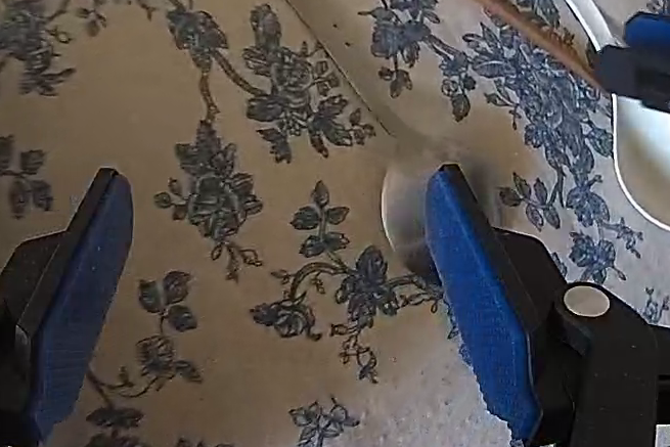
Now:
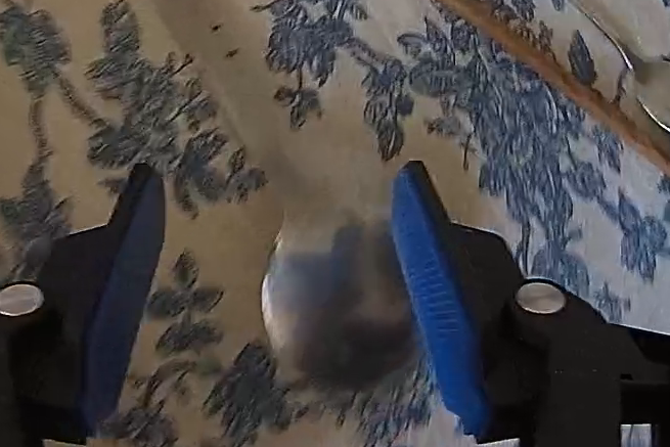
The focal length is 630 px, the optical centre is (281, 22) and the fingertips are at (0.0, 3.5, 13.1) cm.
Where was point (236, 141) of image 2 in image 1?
[354, 104]
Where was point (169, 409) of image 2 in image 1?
[309, 299]
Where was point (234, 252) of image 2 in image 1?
[355, 181]
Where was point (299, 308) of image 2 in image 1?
[402, 223]
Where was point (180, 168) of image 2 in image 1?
[314, 122]
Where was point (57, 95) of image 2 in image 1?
[220, 71]
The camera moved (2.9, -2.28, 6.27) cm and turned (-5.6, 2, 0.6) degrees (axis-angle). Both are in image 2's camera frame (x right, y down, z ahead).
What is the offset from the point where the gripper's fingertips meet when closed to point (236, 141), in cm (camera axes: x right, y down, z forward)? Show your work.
In image 1: (354, 104)
Lens distortion: small
Corrected for the turn = (354, 104) rotated by (5.6, -2, -0.6) degrees = (332, 41)
Disparity in y = 41 - 141 = -100 px
Pixels from centre = 41 - 22 = 19 px
Depth = (focal length · move down - pixels from centre · move ahead) / disparity = (630 · (-2.28) - 19 · 6.27) / (-100) = (-1436.4 - 119.13) / (-100) = -1555.53 / (-100) = 15.6 cm
Right of the camera = (x - centre x) · depth / focal length = (236 - 281) · 15.6 / 630 = -1.1 cm
Down from the camera = (y - centre y) · depth / focal length = (141 - 22) · 15.6 / 630 = 2.9 cm
From the fingertips = (right, down, depth) - fingertips = (-1.1, 2.9, 15.6) - (0.0, 3.5, 13.1) = (-1.1, -0.6, 2.5) cm
If I closed now, would that point be between the fingertips? no
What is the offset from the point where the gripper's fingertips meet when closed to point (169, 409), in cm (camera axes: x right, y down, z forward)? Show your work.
In image 1: (309, 299)
Lens distortion: too large to triangulate
Estimated depth ≈ 12.4 cm
Right of the camera ≈ -2.6 cm
Down from the camera ≈ 8.9 cm
From the fingertips = (right, down, depth) - fingertips = (-2.6, 8.9, 12.4) - (0.0, 3.5, 13.1) = (-2.6, 5.4, -0.7) cm
If I closed now, would that point be between the fingertips? no
